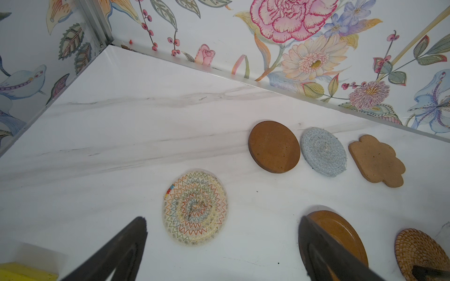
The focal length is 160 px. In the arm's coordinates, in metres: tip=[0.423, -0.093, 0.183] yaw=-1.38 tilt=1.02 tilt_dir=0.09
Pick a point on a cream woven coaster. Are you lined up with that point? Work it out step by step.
Cream woven coaster: at (194, 208)
Spot straight below the gripper: (204, 234)
Gap right in the picture ≈ -0.018 m
Gap up in the picture ≈ 0.034 m
Picture right, in the arm's axes = (cos(yaw), sin(yaw)) = (cos(-1.38), sin(-1.38)) = (0.190, -0.982)
Picture up, in the arm's axes = (-sin(yaw), cos(yaw)) = (0.982, 0.190)
Move = gap right · picture right + gap up · picture up = -0.018 · (0.190, -0.982) + 0.034 · (0.982, 0.190) = (0.030, 0.024) m
New position = tip + move = (0.423, -0.093) + (0.030, 0.024) = (0.453, -0.069) m
Distance to move = √(0.030² + 0.024²) = 0.038 m
Lined up (within 0.02 m)? 0.038 ≥ 0.02, so no
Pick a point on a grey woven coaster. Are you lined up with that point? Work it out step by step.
Grey woven coaster: at (323, 152)
Spot straight below the gripper: (204, 234)
Gap right in the picture ≈ 0.242 m
Gap up in the picture ≈ 0.142 m
Picture right, in the arm's axes = (cos(yaw), sin(yaw)) = (cos(-1.38), sin(-1.38)) = (0.190, -0.982)
Picture up, in the arm's axes = (-sin(yaw), cos(yaw)) = (0.982, 0.190)
Move = gap right · picture right + gap up · picture up = 0.242 · (0.190, -0.982) + 0.142 · (0.982, 0.190) = (0.185, -0.211) m
New position = tip + move = (0.423, -0.093) + (0.185, -0.211) = (0.608, -0.304) m
Distance to move = √(0.185² + (-0.211)²) = 0.281 m
Lined up (within 0.02 m)? 0.281 ≥ 0.02, so no
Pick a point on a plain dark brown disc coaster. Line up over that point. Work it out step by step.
Plain dark brown disc coaster: at (274, 146)
Spot straight below the gripper: (204, 234)
Gap right in the picture ≈ 0.129 m
Gap up in the picture ≈ 0.143 m
Picture right, in the arm's axes = (cos(yaw), sin(yaw)) = (cos(-1.38), sin(-1.38)) = (0.190, -0.982)
Picture up, in the arm's axes = (-sin(yaw), cos(yaw)) = (0.982, 0.190)
Move = gap right · picture right + gap up · picture up = 0.129 · (0.190, -0.982) + 0.143 · (0.982, 0.190) = (0.165, -0.100) m
New position = tip + move = (0.423, -0.093) + (0.165, -0.100) = (0.588, -0.193) m
Distance to move = √(0.165² + (-0.100)²) = 0.193 m
Lined up already (within 0.02 m)? 0.193 ≥ 0.02, so no
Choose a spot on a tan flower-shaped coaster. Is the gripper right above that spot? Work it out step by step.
Tan flower-shaped coaster: at (376, 160)
Spot straight below the gripper: (204, 234)
Gap right in the picture ≈ 0.371 m
Gap up in the picture ≈ 0.131 m
Picture right, in the arm's axes = (cos(yaw), sin(yaw)) = (cos(-1.38), sin(-1.38)) = (0.190, -0.982)
Picture up, in the arm's axes = (-sin(yaw), cos(yaw)) = (0.982, 0.190)
Move = gap right · picture right + gap up · picture up = 0.371 · (0.190, -0.982) + 0.131 · (0.982, 0.190) = (0.199, -0.339) m
New position = tip + move = (0.423, -0.093) + (0.199, -0.339) = (0.622, -0.432) m
Distance to move = √(0.199² + (-0.339)²) = 0.393 m
Lined up (within 0.02 m)? 0.393 ≥ 0.02, so no
